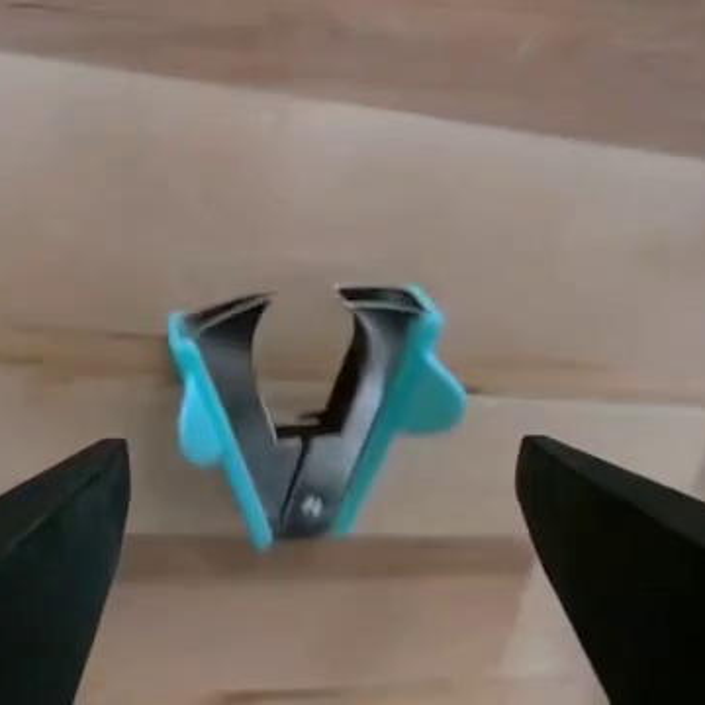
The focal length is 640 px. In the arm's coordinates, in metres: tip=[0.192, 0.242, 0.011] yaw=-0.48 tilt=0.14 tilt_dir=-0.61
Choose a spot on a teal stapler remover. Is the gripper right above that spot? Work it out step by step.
Teal stapler remover: pixel (298, 467)
Spot straight below the gripper: (315, 414)
Offset right in the image ≈ -0.003 m
Offset up in the image ≈ -0.011 m
Image right, in the arm's axes = (cos(yaw), sin(yaw)) = (cos(-0.48), sin(-0.48)) = (0.887, -0.462)
Image up, in the arm's axes = (-sin(yaw), cos(yaw)) = (0.462, 0.887)
Move = offset right × image right + offset up × image up = -0.003 × (0.887, -0.462) + (-0.011) × (0.462, 0.887) = (-0.008, -0.008) m
New position = tip + move = (0.192, 0.242) + (-0.008, -0.008) = (0.184, 0.234) m
Length of the move = √((-0.008)² + (-0.008)²) = 0.011 m
Lined up (within 0.02 m)? 0.011 < 0.02, so yes
